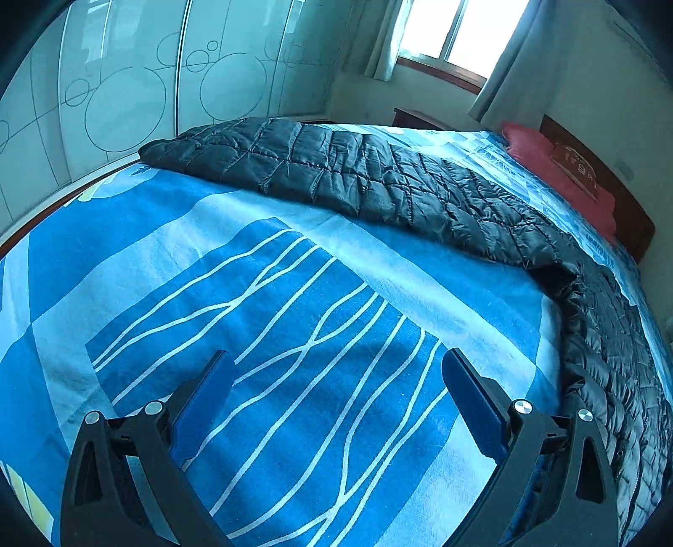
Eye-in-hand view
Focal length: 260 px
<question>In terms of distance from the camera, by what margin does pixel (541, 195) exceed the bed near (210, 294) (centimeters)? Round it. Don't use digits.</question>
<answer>forty-nine centimetres</answer>
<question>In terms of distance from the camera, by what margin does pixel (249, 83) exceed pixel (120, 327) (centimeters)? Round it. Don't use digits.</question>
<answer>one hundred sixteen centimetres</answer>
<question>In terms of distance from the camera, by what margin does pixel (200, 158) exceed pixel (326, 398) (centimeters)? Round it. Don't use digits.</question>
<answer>eight centimetres</answer>
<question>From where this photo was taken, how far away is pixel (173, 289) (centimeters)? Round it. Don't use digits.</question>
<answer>twelve centimetres</answer>
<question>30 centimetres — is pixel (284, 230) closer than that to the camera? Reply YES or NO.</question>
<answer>YES</answer>
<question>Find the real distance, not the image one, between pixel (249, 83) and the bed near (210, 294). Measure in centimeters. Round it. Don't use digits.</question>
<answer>one hundred eighty-two centimetres</answer>
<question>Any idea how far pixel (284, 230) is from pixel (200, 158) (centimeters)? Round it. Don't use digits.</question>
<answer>eleven centimetres</answer>
